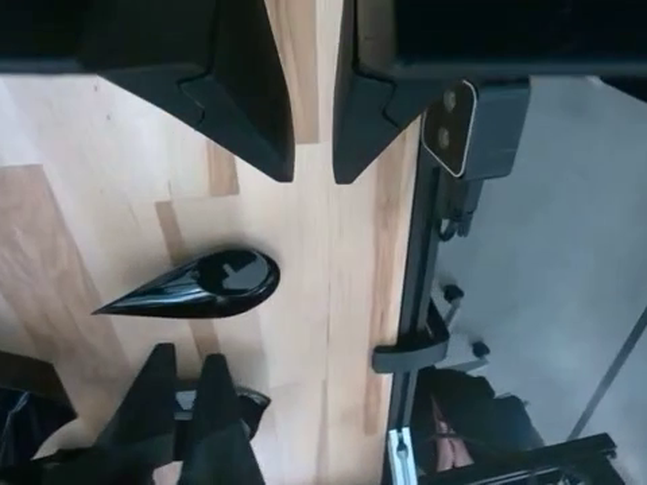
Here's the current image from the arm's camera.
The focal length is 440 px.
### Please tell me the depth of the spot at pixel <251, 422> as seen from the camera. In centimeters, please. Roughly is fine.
33 cm

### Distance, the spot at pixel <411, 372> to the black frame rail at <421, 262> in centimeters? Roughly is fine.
12 cm

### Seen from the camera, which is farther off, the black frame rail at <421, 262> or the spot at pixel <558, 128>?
the spot at pixel <558, 128>

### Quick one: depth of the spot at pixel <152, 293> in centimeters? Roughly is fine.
25 cm

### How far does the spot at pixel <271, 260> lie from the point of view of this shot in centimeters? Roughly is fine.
26 cm

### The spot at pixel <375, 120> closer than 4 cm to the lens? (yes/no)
no

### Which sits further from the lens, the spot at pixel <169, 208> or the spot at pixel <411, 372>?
the spot at pixel <411, 372>

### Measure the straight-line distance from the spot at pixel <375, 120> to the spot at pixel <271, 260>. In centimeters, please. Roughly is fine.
20 cm

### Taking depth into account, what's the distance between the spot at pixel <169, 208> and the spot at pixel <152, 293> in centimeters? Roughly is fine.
5 cm

